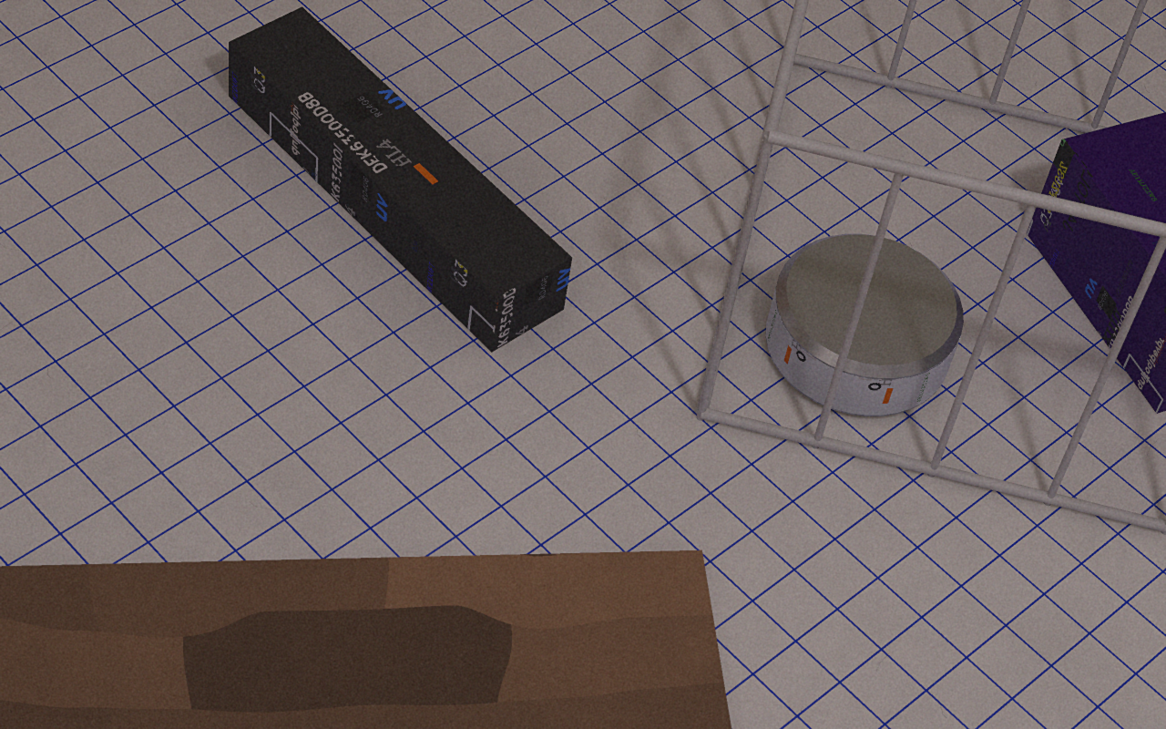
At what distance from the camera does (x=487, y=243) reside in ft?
3.475

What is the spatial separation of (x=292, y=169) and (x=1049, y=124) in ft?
1.242

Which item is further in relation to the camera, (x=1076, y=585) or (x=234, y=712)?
(x=1076, y=585)

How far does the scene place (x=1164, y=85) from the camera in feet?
4.042

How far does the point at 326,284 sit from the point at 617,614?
0.214 meters

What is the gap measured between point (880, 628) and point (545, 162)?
0.291 metres

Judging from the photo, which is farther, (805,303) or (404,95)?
(404,95)

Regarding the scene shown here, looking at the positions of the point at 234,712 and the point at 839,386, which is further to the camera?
the point at 839,386

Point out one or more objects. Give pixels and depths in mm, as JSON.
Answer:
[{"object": "can", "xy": [888, 330], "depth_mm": 1056}]

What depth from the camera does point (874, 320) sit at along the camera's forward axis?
105.9cm

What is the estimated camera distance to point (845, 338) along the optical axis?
39.27 inches

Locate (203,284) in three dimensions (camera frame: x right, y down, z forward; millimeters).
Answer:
(-170, -36, 1075)

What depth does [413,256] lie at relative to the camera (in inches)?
42.59

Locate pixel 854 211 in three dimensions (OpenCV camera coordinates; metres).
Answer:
(0.130, -0.073, 1.149)

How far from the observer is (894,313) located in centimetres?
106.3

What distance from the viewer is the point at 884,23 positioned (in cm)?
123.8

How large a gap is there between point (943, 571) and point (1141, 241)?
178mm

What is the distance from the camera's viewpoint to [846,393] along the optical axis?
105.4cm
